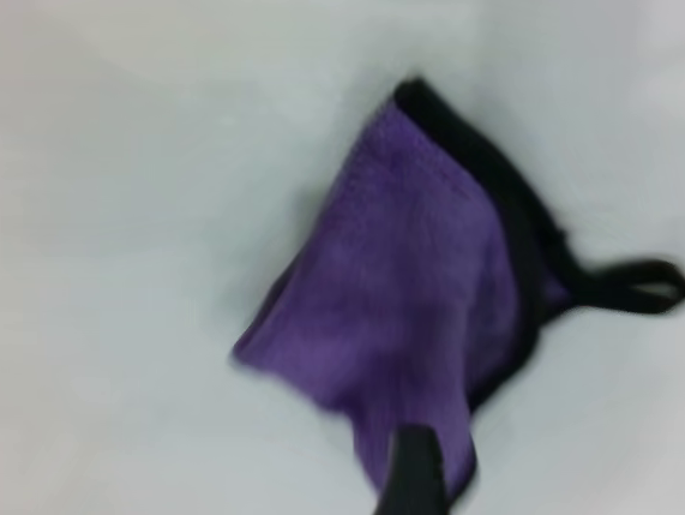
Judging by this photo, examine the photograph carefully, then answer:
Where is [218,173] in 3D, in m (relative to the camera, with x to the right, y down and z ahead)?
(-0.040, -0.027, 0.238)

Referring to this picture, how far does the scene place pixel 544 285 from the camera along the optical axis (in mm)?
249

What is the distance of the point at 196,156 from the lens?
0.774 ft

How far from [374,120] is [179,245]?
7.9 cm

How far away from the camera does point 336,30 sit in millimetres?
220

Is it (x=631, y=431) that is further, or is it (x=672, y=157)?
(x=631, y=431)

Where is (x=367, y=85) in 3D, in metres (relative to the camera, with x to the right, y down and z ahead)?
(0.008, -0.053, 0.228)

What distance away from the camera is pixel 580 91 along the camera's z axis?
0.230 meters

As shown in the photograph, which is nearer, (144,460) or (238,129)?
(238,129)

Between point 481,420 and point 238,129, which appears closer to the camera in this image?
point 238,129

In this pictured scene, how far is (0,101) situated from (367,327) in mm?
136

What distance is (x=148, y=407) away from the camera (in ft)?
0.895

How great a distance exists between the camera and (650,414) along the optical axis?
11.00 inches

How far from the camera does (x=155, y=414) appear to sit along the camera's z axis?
274 millimetres

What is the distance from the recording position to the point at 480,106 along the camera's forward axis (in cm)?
23.1

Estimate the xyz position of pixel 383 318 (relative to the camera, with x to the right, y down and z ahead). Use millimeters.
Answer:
(14, 21, 244)

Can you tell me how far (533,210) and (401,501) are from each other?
16.0 cm

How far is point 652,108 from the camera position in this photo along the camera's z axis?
23.3 cm

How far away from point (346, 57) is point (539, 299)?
0.338ft

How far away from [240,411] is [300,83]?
124 mm

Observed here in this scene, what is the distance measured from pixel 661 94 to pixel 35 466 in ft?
0.851
